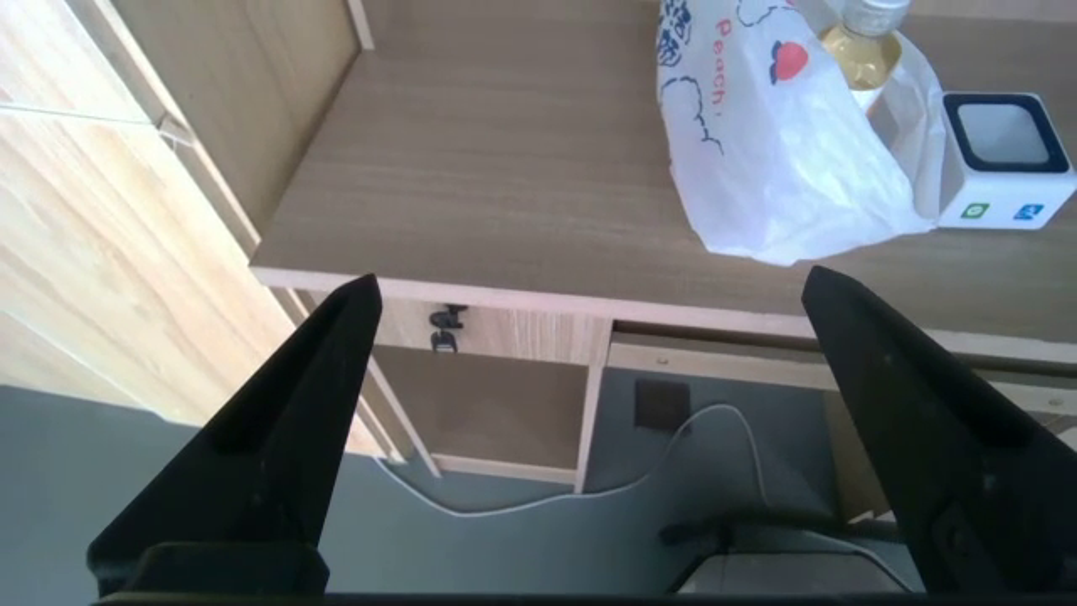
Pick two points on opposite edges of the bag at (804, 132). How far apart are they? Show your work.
Real size: about 21.9 cm
Edge pixels: (667, 132), (944, 132)
Size in pixels = 944 - 667 = 277 px
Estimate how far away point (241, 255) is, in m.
0.541
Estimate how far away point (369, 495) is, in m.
1.088
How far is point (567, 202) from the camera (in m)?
0.519
